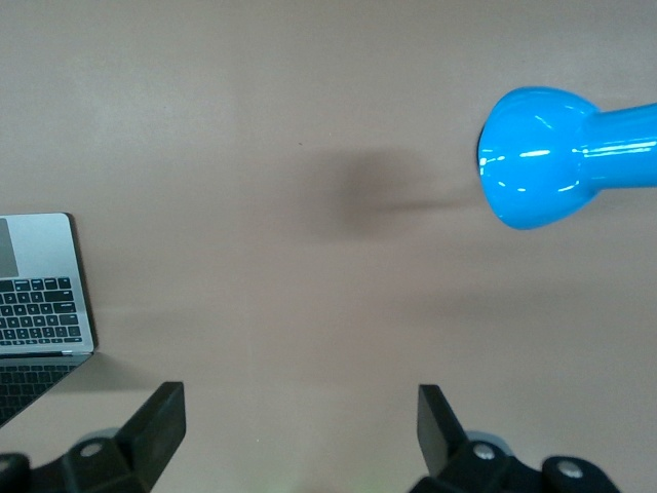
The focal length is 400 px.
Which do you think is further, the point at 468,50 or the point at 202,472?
the point at 202,472

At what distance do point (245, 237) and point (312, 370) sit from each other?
9.00 inches

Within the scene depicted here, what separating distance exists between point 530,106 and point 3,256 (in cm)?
67.7

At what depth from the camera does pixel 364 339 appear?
1.982 ft

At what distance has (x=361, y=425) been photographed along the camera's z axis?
63.7 centimetres

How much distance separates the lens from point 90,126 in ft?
1.737

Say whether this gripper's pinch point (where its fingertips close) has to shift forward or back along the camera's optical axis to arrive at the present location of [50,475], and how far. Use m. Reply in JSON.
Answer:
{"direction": "back", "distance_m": 0.062}

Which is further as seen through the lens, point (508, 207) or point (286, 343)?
point (286, 343)

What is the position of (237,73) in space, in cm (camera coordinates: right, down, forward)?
(-12.3, -22.9, 51.9)

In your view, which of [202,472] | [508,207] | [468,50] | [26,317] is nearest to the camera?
[508,207]

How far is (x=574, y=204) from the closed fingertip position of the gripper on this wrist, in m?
0.264

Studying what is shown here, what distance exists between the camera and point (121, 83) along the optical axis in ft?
1.703

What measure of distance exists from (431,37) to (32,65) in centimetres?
52.2

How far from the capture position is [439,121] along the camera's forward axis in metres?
0.538

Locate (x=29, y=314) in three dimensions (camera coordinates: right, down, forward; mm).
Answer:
(-442, 98, 576)

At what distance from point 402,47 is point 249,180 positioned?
0.879 feet

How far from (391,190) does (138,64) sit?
37.5 cm

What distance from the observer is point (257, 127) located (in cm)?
53.4

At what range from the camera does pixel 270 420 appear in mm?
631

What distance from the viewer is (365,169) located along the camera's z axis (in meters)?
0.549

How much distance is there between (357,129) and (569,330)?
443mm

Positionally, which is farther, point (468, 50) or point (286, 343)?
point (286, 343)

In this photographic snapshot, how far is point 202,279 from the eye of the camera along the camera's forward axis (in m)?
0.578

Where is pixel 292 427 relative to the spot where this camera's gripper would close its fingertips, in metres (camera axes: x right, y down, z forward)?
(-0.052, 0.229, 0.471)

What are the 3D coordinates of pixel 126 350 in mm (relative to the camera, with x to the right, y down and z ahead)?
(-311, 156, 601)

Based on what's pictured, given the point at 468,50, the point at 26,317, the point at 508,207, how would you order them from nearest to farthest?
the point at 508,207 < the point at 468,50 < the point at 26,317

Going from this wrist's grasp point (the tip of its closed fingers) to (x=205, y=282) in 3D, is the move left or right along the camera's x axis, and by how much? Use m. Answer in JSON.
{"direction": "left", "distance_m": 0.172}
